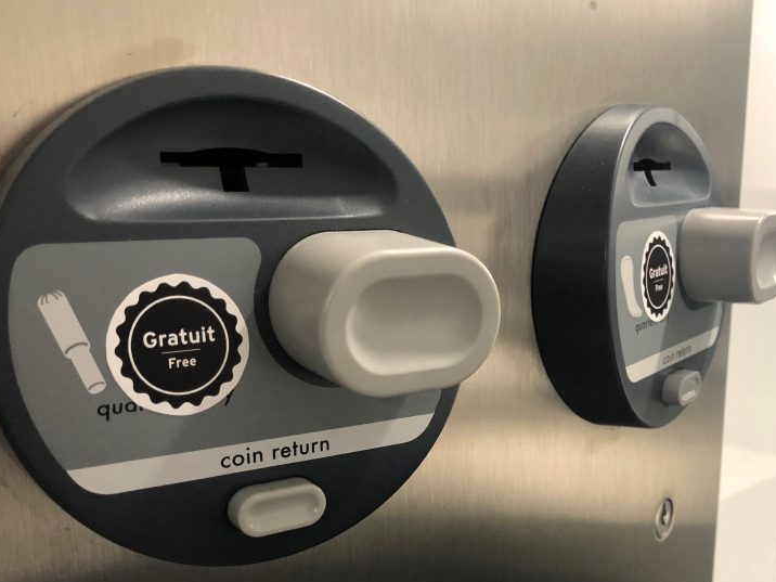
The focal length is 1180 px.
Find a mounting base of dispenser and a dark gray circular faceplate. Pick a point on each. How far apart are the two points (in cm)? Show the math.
Mounting base of dispenser: at (622, 269), depth ≈ 32.8 cm
Dark gray circular faceplate: at (182, 202), depth ≈ 23.9 cm
Offset across the image ≈ 9.8 cm
Depth offset = 32.8 − 23.9 = 8.9 cm
Straight-line distance = √(offset across the image² + depth offset²) = √(9.8² + 8.9²) = 13.2 cm
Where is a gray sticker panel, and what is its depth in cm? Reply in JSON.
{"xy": [154, 436], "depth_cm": 23.7}
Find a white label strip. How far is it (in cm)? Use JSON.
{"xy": [248, 454], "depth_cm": 25.1}
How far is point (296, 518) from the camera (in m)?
0.257
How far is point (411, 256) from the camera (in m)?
0.231
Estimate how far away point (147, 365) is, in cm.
23.3
